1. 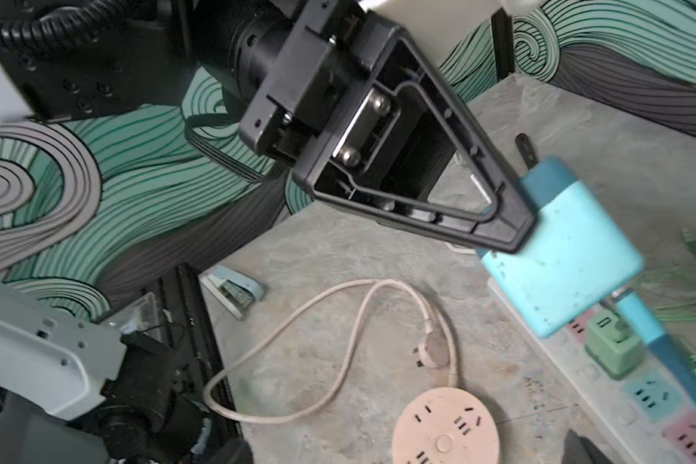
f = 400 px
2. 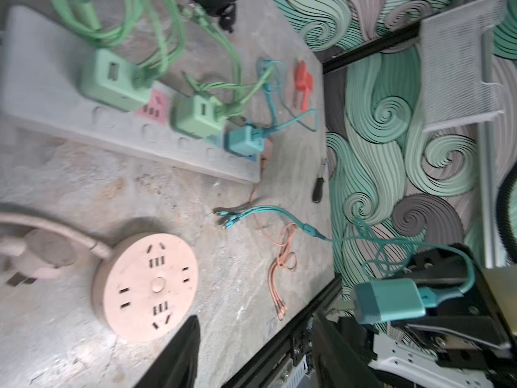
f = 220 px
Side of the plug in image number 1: right.
